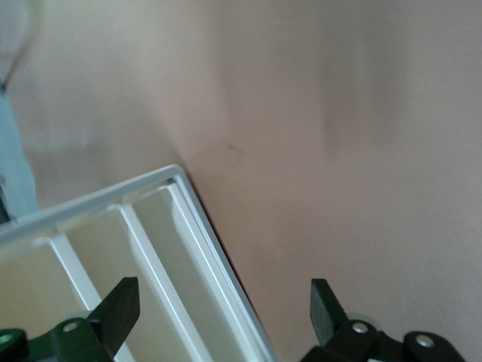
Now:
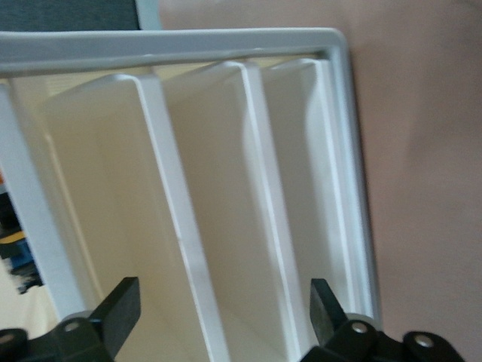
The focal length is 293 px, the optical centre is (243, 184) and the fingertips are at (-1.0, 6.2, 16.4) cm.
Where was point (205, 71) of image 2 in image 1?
[95, 216]
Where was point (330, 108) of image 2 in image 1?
[185, 209]
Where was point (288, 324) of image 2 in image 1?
out of view
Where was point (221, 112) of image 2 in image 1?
[110, 236]
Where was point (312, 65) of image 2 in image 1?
[166, 189]
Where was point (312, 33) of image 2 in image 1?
[160, 172]
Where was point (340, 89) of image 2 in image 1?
[187, 197]
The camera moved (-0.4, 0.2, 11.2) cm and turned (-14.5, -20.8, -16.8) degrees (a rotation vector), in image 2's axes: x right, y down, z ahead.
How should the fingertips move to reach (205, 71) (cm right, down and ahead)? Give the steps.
In image 1: (95, 216)
Lens distortion: small
Corrected for the turn = (95, 216) rotated by (14.5, 20.8, 16.8) degrees = (218, 116)
Shift in y = 116 − 71 = 45 px
Pixels from centre = 116 − 184 = -68 px
Depth = (focal length × move down − pixels from centre × move ahead) / shift = (293 × 0.2 − (-68) × 11.2) / 45 = (58.6 − (-761.6)) / 45 = 820.2 / 45 = 18.2 cm
Right of the camera = (x − centre x) × depth / focal length = (205 − 243) × 18.2 / 293 = -2.4 cm
Down from the camera = (y − centre y) × depth / focal length = (71 − 184) × 18.2 / 293 = -7.0 cm
Offset = (right, down, depth) − fingertips = (-2.4, -7.0, 18.2) − (-1.0, 6.2, 16.4) = (-1.4, -13.2, 1.8) cm
Between the fingers? no
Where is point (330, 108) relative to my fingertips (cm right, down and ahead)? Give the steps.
In image 1: (185, 209)
Lens distortion: small
Corrected for the turn = (185, 209) rotated by (14.5, 20.8, 16.8) degrees = (298, 132)
Shift in x = 298 − 330 = -32 px
Pixels from centre = 298 − 243 = 55 px
Depth = (focal length × move right − pixels from centre × move ahead) / shift = (293 × (-0.4) − 55 × 11.2) / (-32) = (-117.2 − 616) / (-32) = -733.2 / (-32) = 22.9 cm
Right of the camera = (x − centre x) × depth / focal length = (330 − 243) × 22.9 / 293 = 6.8 cm
Down from the camera = (y − centre y) × depth / focal length = (108 − 184) × 22.9 / 293 = -5.9 cm
Offset = (right, down, depth) − fingertips = (6.8, -5.9, 22.9) − (-1.0, 6.2, 16.4) = (7.8, -12.1, 6.5) cm
Between the fingers? no
